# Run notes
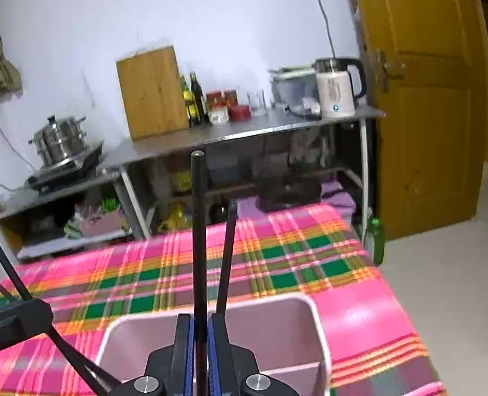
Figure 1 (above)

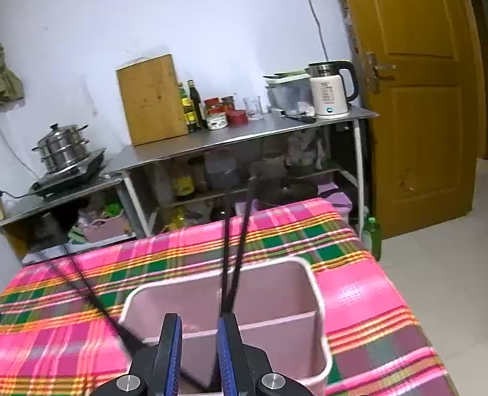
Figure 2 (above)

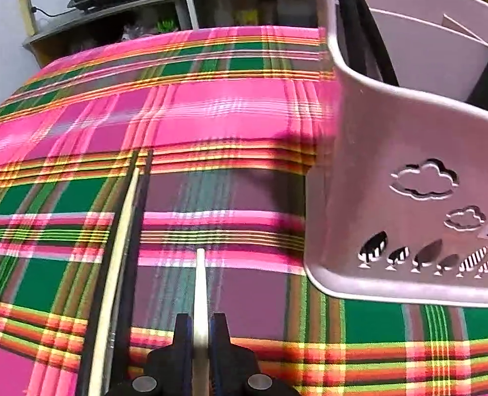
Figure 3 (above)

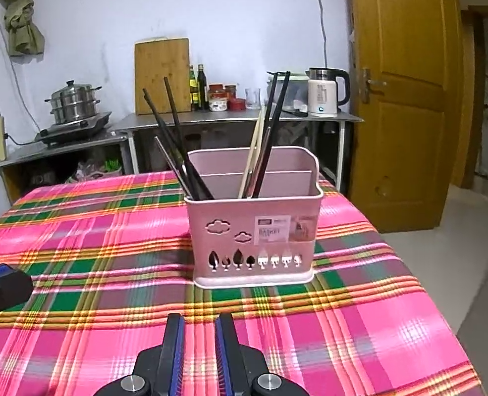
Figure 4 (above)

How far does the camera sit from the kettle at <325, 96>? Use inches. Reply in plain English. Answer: The estimated depth of the kettle at <325, 96> from the camera is 53.2 inches.
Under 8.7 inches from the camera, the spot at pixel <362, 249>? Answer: no
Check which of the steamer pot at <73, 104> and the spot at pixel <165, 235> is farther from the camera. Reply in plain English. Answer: Of the steamer pot at <73, 104> and the spot at pixel <165, 235>, the one sitting further away is the steamer pot at <73, 104>.
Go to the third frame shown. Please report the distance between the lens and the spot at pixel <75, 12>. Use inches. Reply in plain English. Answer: From the lens, the spot at pixel <75, 12> is about 41.0 inches away.
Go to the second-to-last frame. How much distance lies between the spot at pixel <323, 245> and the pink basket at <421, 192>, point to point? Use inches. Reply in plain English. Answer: Going straight from the spot at pixel <323, 245> to the pink basket at <421, 192> covers 2.4 inches.
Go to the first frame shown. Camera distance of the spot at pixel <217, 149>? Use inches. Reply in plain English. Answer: Judging by eye, the spot at pixel <217, 149> is 59.5 inches from the camera.
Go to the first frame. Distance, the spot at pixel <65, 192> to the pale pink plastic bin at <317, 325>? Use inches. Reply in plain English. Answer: A string stretched from the spot at pixel <65, 192> to the pale pink plastic bin at <317, 325> would measure 48.3 inches.
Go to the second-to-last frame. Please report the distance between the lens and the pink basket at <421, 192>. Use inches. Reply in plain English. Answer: The estimated depth of the pink basket at <421, 192> from the camera is 3.6 inches.
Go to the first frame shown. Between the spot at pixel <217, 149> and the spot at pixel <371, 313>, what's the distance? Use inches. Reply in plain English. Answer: The spot at pixel <217, 149> and the spot at pixel <371, 313> are 50.2 inches apart.
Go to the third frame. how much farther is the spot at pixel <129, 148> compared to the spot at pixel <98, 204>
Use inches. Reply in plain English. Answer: The depth gap between the spot at pixel <98, 204> and the farther spot at pixel <129, 148> is 1.6 inches.
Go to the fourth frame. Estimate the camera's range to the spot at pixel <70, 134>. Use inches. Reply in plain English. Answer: The distance from the camera to the spot at pixel <70, 134> is 49.9 inches.
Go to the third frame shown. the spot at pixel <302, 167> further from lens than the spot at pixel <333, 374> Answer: yes
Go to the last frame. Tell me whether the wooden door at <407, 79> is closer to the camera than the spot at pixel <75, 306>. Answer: no
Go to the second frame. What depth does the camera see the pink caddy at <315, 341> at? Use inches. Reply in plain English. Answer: The estimated depth of the pink caddy at <315, 341> from the camera is 8.2 inches.
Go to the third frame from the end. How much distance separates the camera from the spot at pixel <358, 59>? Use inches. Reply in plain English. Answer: Measured from the camera, the spot at pixel <358, 59> is 49.6 inches away.
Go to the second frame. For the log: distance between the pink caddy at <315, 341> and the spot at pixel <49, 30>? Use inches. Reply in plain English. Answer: A string stretched from the pink caddy at <315, 341> to the spot at pixel <49, 30> would measure 74.0 inches.
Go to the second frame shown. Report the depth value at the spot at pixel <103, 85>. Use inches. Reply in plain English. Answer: The range from the camera to the spot at pixel <103, 85> is 57.6 inches.
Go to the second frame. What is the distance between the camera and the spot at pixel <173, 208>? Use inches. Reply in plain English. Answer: Measured from the camera, the spot at pixel <173, 208> is 64.0 inches away.
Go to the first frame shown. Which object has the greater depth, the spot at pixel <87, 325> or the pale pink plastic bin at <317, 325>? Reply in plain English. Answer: Comparing the pale pink plastic bin at <317, 325> and the spot at pixel <87, 325>, the more distant object is the spot at pixel <87, 325>.
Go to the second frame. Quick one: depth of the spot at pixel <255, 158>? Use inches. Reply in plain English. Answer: The camera depth at the spot at pixel <255, 158> is 63.7 inches.
